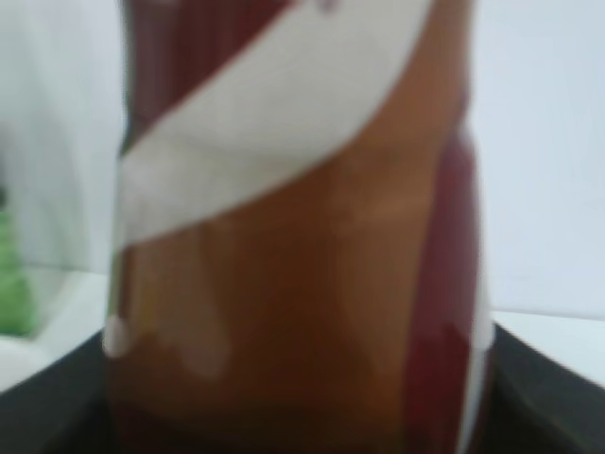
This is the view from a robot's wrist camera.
### Camera-wise, the surface at (69,271) or the surface at (527,17), which is closer?
the surface at (527,17)

### Depth of the surface at (531,268) from the viewer? Round it.
roughly 34 centimeters

### What's the depth of the surface at (50,61) in this frame? Round it.
roughly 29 centimeters

### Given the surface at (568,288) and the surface at (552,43), return the one farther from the camera.
the surface at (568,288)

### Is the separation between the surface at (72,303) and the camera under 51 centimeters? Reply YES or NO.
YES

### How distant is the surface at (527,17) from the surface at (531,268)? Round it.
roughly 17 centimeters

### If you measured straight from the surface at (568,288) to the surface at (69,271) with a ruler, what would you get? Round it.
roughly 36 centimeters

